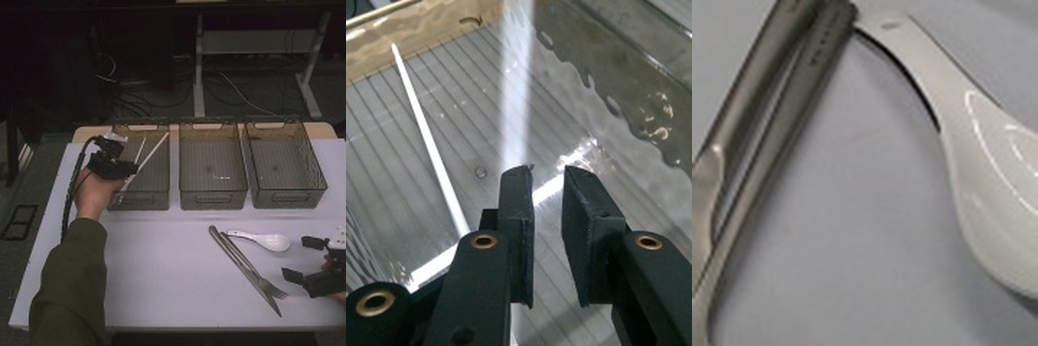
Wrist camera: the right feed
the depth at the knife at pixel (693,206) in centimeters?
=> 18.5
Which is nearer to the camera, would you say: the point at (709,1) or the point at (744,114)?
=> point at (744,114)
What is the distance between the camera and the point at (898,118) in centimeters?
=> 20.1
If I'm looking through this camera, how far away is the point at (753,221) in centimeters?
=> 18.1
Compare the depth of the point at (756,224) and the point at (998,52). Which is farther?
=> point at (998,52)
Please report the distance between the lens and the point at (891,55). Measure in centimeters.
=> 20.4
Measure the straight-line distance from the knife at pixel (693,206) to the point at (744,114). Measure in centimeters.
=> 3.5
